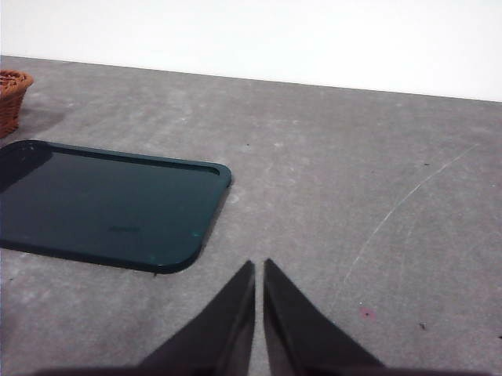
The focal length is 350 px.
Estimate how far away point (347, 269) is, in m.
0.285
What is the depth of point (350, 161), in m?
0.436
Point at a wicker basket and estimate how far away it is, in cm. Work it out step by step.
Pixel: (14, 81)
Edges: (16, 70), (16, 128)
Size in the image = 128 - 70 = 58 px
True size ≈ 7.4 cm
Distance from the camera = focal length * true size / size in the image = 350 * 7.4 / 58 = 44.7 cm
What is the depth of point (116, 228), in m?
0.308
